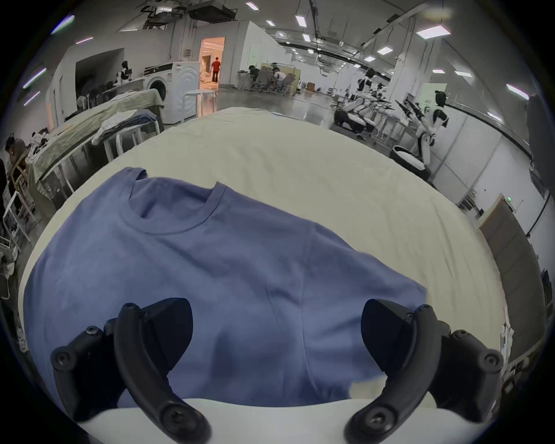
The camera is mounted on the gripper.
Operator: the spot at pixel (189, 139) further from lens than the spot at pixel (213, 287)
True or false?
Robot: true
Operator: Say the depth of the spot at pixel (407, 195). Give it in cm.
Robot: The z-distance from the camera to the spot at pixel (407, 195) is 41.6 centimeters.
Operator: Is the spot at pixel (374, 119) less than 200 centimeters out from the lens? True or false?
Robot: false
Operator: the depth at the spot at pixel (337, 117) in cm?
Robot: From the lens, the spot at pixel (337, 117) is about 293.4 centimeters away.
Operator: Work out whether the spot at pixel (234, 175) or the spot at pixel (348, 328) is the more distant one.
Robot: Comparing the spot at pixel (348, 328) and the spot at pixel (234, 175), the more distant object is the spot at pixel (234, 175).
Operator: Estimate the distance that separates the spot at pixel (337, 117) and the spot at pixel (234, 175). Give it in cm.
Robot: The actual distance between the spot at pixel (337, 117) and the spot at pixel (234, 175) is close to 371.3 centimeters.
